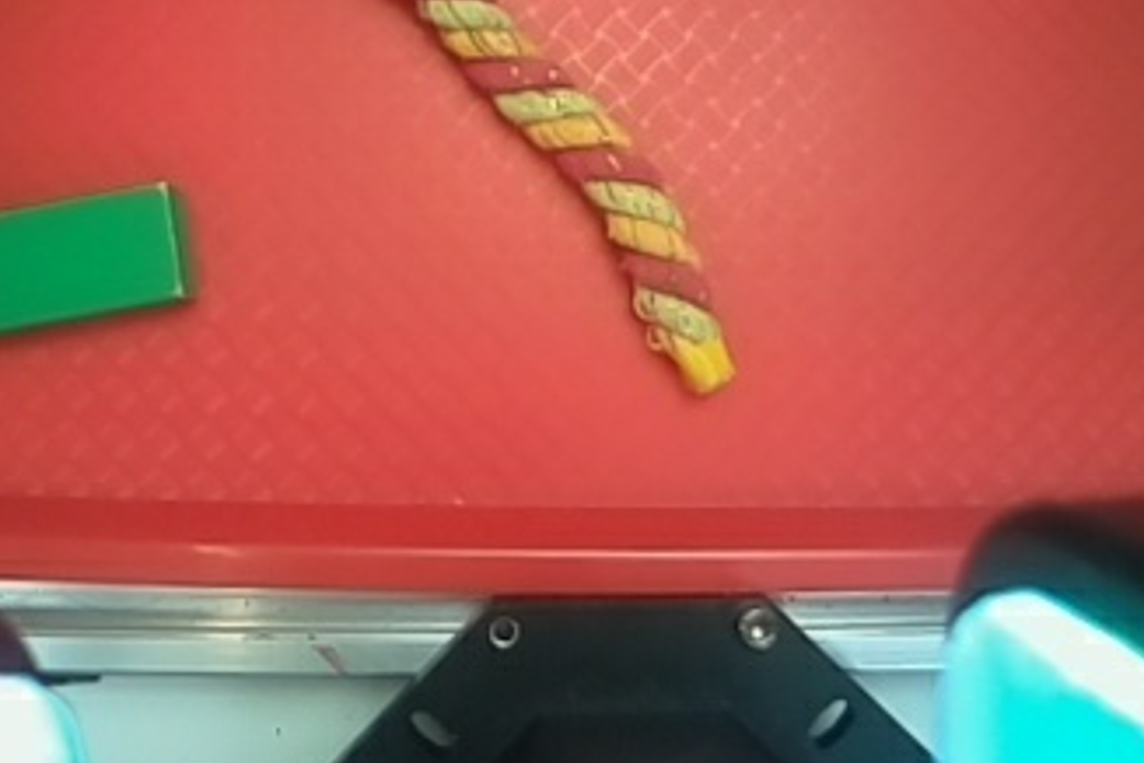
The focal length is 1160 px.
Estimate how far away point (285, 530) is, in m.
0.27
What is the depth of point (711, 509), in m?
0.28
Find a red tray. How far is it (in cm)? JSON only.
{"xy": [512, 474], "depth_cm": 27.9}
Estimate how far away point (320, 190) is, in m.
0.29
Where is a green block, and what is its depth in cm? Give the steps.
Location: (64, 260)
Opposite edges: (52, 204), (73, 321)
Size in pixels = sqrt((73 - 52)^2 + (321 - 204)^2) = 119 px
Actual size: about 2.8 cm
Depth = focal length * actual size / size in pixels = 1160 * 2.8 / 119 = 27.3 cm
